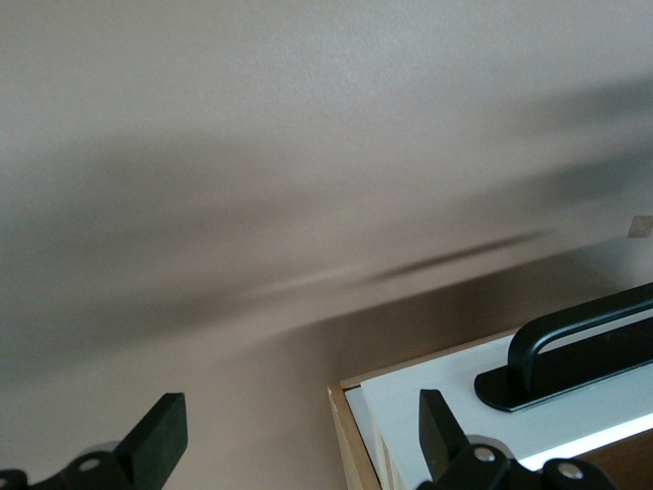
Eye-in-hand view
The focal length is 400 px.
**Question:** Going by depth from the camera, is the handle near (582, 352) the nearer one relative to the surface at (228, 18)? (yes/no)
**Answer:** yes

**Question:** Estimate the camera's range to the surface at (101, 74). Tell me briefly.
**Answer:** It's roughly 0.250 m from the lens.

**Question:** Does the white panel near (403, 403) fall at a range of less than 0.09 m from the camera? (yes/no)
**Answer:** no

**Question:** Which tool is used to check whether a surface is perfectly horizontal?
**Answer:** A spirit level

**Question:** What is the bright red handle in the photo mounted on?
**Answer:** The handle is black, not red; it's on a white panel.

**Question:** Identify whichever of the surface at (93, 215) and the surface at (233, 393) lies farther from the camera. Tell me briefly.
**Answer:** I'd go with the surface at (233, 393).

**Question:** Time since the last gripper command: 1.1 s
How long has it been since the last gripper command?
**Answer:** 1.1 s

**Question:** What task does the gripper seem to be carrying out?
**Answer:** It seems to be approaching a handle, perhaps to open or close what it is attached to.

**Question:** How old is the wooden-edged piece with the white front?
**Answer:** The photo can't show how old it is.

